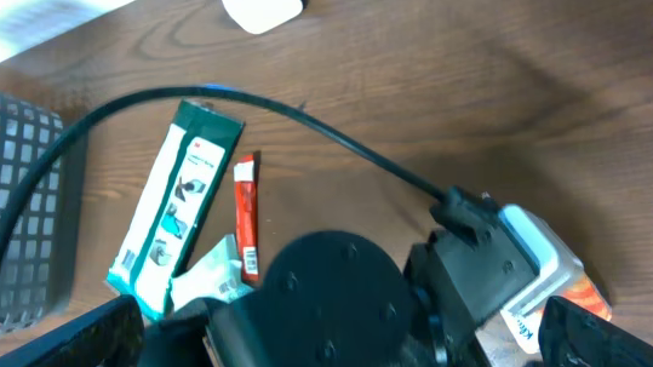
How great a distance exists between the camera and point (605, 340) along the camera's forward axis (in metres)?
0.07

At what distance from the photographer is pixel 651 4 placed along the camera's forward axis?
1.081 feet

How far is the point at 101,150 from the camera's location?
26.62 inches

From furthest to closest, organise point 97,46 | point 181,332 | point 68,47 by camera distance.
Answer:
point 68,47, point 97,46, point 181,332

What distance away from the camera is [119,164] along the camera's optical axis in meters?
0.65

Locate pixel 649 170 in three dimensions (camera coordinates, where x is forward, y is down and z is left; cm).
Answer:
(31.3, -1.1, -26.6)

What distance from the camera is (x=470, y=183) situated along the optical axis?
0.38m

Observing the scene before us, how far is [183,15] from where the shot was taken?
62.5 centimetres

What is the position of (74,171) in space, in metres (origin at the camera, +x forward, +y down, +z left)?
(0.679, -0.021, 0.430)

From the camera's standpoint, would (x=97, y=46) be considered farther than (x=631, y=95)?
Yes

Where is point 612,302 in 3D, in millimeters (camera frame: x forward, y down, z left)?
(313, 98, -235)

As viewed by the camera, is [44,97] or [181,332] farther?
[44,97]

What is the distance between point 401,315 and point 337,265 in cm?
3.1

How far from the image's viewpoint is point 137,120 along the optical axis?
64.2cm

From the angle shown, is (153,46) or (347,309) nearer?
(347,309)

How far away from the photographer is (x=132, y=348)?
92 millimetres

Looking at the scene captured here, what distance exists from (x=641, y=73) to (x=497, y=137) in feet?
0.41

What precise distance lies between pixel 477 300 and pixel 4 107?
692 mm

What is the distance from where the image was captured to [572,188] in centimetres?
33.8

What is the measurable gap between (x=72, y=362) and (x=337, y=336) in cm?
8.9

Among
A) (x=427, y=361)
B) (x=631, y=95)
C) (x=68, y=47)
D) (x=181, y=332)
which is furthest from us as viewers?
(x=68, y=47)

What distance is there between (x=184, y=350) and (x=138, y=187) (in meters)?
0.49

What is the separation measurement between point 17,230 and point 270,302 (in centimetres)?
62.1
